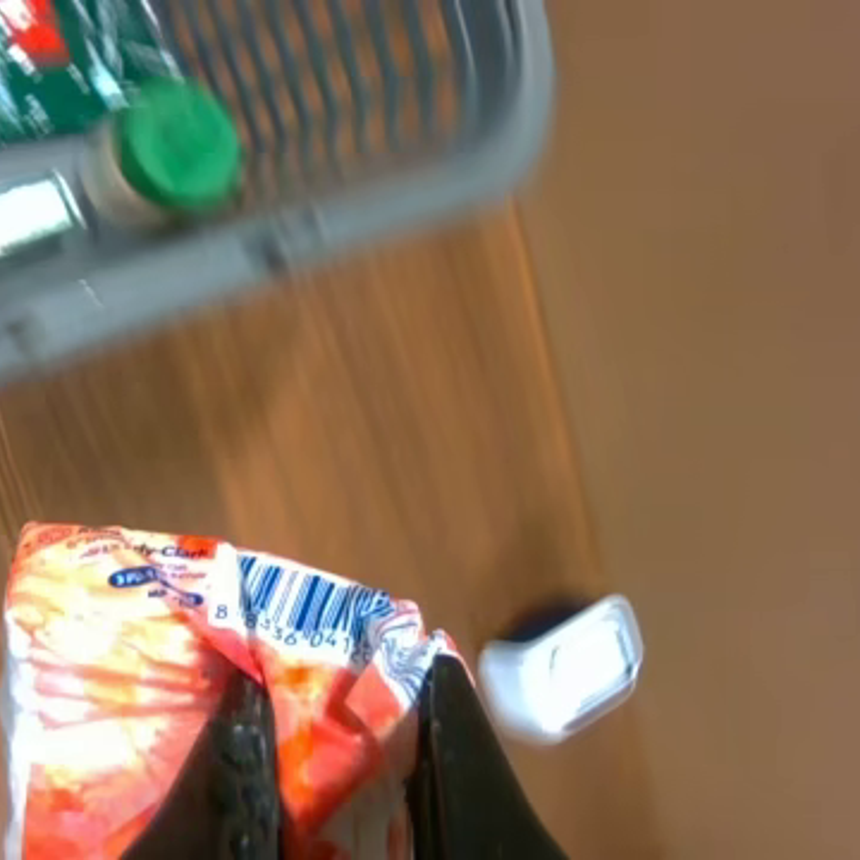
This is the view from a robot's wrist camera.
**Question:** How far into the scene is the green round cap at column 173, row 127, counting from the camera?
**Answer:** 413 mm

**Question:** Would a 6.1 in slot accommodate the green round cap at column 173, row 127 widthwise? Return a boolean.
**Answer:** true

